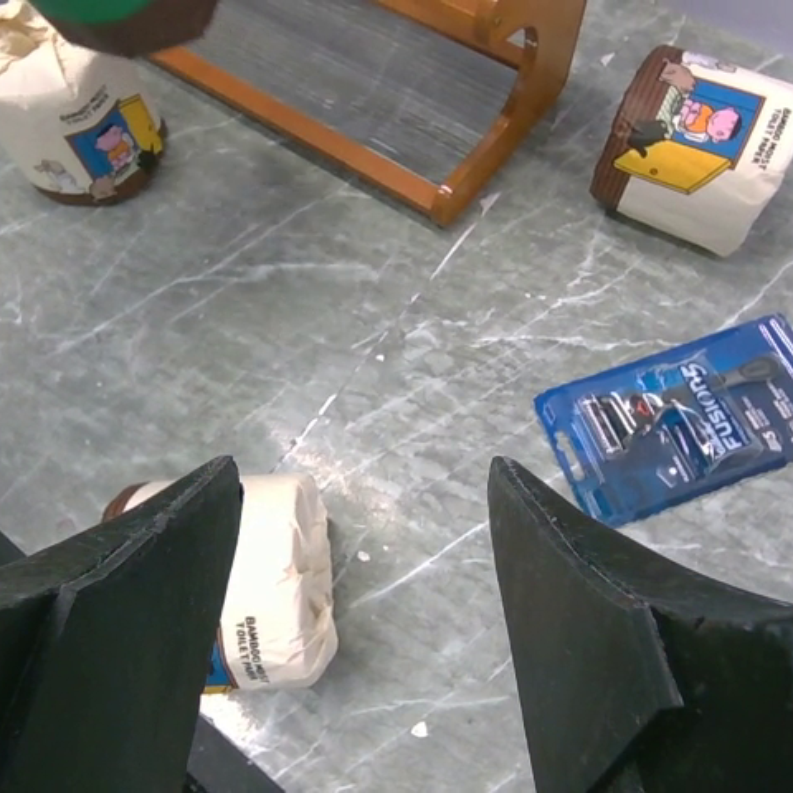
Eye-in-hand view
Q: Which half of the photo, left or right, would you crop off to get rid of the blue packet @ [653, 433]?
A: right
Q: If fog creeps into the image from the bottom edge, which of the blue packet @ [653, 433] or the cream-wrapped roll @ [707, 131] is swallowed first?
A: the blue packet
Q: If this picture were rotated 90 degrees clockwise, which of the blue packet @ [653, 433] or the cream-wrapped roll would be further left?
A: the blue packet
